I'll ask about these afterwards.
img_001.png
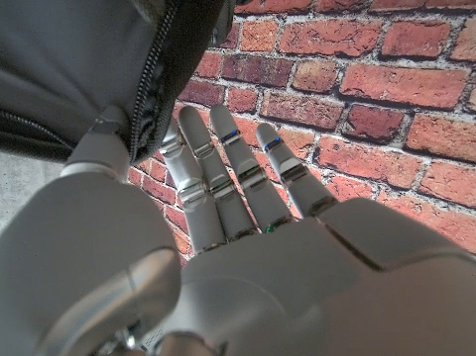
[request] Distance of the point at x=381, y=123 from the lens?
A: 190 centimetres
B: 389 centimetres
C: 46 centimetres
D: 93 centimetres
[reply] C
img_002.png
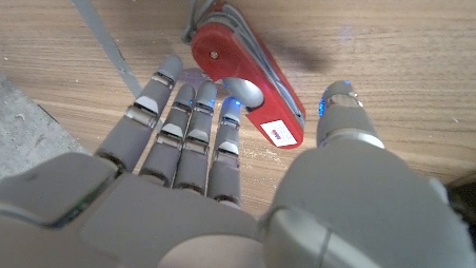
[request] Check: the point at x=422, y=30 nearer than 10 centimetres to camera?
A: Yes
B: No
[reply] B
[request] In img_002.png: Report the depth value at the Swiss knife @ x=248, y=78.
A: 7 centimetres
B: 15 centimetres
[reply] B
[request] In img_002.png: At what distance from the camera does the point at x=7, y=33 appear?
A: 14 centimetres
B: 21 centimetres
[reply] B
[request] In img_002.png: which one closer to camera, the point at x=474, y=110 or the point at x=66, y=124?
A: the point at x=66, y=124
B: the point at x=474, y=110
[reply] B
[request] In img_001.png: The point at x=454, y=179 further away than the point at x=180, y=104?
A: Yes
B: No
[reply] B
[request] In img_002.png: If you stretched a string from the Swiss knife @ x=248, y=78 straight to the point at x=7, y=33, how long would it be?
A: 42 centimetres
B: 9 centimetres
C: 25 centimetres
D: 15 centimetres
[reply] C
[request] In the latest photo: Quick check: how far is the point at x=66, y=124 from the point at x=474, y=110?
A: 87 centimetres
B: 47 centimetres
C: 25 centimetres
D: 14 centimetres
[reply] B
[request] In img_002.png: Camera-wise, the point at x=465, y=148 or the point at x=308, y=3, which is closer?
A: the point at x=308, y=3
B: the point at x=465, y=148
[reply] A
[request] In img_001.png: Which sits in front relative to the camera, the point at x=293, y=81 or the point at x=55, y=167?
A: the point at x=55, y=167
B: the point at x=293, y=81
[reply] B
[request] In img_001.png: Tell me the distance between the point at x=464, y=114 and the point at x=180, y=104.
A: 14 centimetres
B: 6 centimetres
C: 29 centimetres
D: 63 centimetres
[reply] D
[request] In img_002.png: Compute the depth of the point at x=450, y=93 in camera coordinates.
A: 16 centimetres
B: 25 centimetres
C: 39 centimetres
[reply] A
